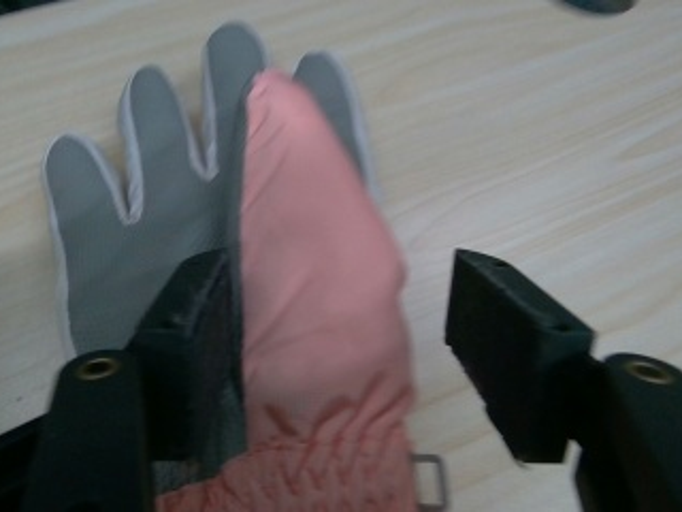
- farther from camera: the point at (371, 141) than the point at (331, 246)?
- yes
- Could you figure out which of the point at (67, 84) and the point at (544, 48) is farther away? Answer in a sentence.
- Between the point at (67, 84) and the point at (544, 48), the object deeper in the scene is the point at (544, 48).
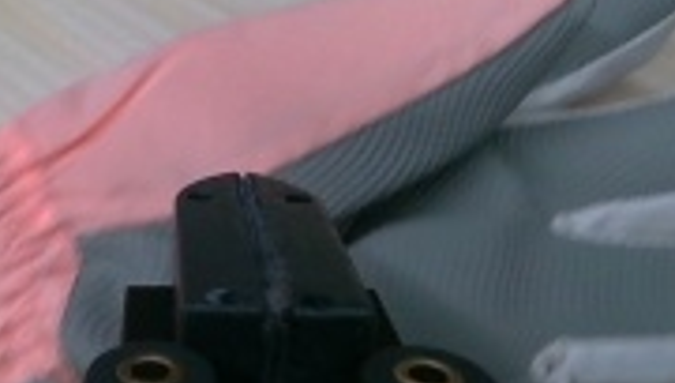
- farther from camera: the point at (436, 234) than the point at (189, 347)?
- yes
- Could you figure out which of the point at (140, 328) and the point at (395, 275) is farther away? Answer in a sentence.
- Between the point at (140, 328) and the point at (395, 275), the object deeper in the scene is the point at (395, 275).
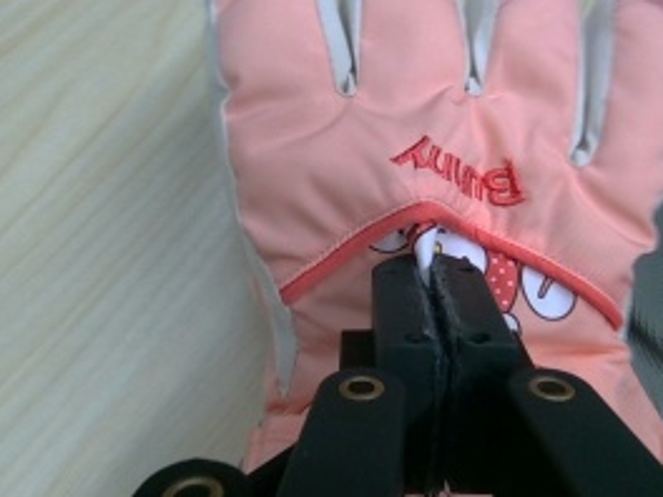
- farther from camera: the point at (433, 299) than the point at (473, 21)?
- no
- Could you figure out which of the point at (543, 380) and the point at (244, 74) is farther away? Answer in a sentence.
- Between the point at (543, 380) and the point at (244, 74), the object deeper in the scene is the point at (244, 74).
